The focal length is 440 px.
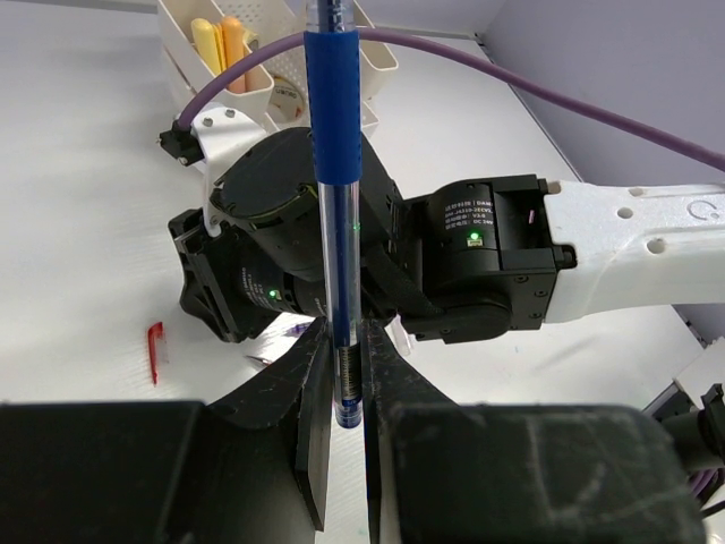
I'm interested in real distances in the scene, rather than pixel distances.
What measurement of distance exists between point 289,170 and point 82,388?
247 mm

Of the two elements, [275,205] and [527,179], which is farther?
[527,179]

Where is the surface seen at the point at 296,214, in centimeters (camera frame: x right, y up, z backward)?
(-3.0, 2.8, -19.3)

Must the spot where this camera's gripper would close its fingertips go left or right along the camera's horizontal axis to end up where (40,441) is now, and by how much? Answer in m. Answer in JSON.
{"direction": "left", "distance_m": 0.019}

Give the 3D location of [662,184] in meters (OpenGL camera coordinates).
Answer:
(0.496, 0.157, -0.733)

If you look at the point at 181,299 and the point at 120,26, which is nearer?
the point at 181,299

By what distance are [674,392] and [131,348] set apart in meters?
0.670

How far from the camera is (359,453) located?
1.249 ft

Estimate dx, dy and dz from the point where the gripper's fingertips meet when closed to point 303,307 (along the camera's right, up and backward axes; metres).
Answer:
(-0.032, -0.001, -0.117)

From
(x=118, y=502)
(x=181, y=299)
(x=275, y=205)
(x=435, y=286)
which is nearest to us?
(x=118, y=502)

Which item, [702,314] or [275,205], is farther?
[702,314]

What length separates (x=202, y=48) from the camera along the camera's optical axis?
1.152 ft

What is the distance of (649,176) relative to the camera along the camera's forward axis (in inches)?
29.36

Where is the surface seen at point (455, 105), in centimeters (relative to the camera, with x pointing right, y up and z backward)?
(14.9, 28.3, -72.6)

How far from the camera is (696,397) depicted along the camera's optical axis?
0.604 meters

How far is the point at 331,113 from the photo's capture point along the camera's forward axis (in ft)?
0.281

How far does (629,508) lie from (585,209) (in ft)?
0.719

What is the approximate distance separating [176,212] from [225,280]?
174 millimetres

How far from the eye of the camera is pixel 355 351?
0.126 meters

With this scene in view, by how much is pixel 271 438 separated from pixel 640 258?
20.6 cm

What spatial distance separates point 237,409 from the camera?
0.074 m

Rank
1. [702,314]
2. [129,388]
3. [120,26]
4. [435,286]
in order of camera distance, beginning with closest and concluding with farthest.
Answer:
[435,286]
[129,388]
[120,26]
[702,314]

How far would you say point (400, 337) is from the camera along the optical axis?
45.5cm

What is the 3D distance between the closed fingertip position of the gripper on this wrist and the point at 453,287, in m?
0.083

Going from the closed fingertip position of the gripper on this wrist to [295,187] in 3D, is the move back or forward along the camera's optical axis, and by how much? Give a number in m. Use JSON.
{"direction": "forward", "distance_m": 0.039}

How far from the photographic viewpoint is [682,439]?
496 millimetres

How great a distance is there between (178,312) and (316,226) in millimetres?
227
